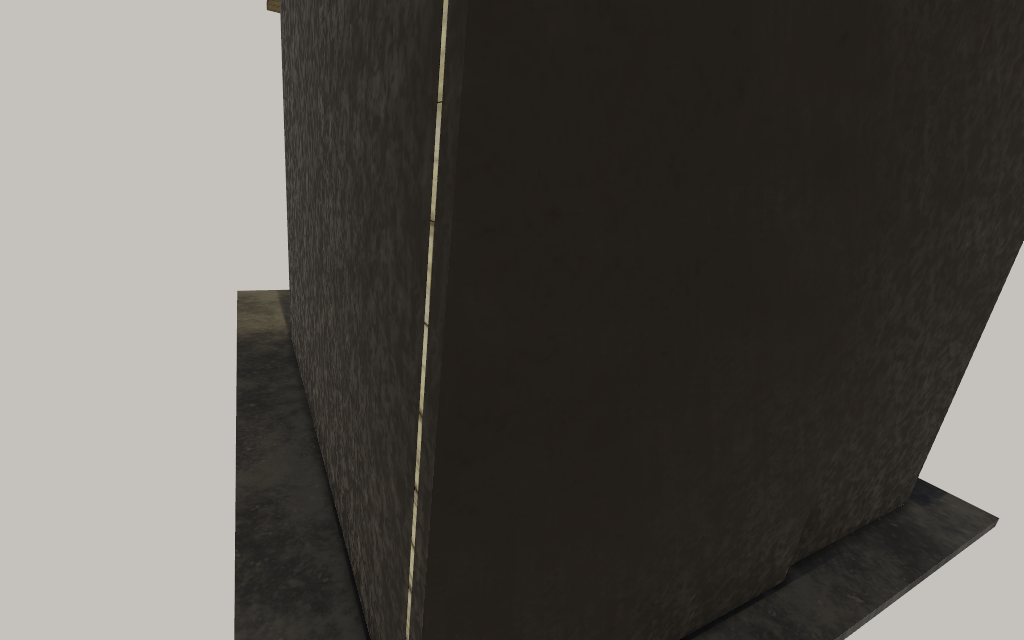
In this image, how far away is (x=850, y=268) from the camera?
1.230m

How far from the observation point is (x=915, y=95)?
1116mm

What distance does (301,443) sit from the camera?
2196 millimetres

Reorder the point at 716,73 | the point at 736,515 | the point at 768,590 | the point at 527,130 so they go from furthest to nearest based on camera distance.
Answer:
the point at 768,590 → the point at 736,515 → the point at 716,73 → the point at 527,130

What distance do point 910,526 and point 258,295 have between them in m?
4.766

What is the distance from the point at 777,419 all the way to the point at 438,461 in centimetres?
101.3

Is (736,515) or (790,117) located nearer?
(790,117)

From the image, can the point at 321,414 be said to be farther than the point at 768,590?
Yes

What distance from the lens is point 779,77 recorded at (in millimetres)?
876

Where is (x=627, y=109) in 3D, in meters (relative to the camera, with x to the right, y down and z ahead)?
(0.182, -0.333, 0.735)

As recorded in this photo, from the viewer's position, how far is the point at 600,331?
2.830 ft

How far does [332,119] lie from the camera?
4.705 ft

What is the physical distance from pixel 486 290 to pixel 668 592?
1.124 metres

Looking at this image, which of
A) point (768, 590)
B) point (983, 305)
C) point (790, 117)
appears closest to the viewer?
point (790, 117)

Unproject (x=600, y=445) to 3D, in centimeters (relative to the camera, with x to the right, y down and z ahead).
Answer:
(18.4, 26.1, 96.8)

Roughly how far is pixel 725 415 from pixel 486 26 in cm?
101.2

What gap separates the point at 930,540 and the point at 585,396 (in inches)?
86.78

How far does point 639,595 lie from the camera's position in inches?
49.04

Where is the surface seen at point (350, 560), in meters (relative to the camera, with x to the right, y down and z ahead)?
(-0.549, 0.818, 1.583)

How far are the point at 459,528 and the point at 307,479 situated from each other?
138.3 centimetres

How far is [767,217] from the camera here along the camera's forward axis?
0.993 metres

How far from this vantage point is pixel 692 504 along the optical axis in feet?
4.025

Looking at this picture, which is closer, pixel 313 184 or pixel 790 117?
pixel 790 117
